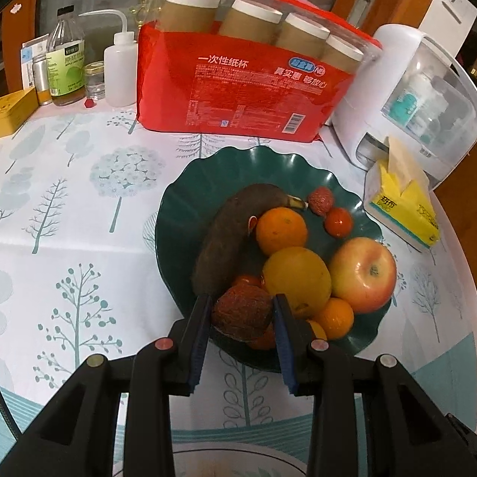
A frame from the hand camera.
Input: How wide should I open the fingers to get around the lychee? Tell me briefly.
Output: I'd say 2.9 cm.
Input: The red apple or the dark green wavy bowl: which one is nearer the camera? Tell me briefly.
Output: The red apple.
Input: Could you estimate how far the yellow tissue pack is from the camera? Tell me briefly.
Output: Maybe 26.2 cm.
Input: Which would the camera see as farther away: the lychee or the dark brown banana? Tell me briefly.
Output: the lychee
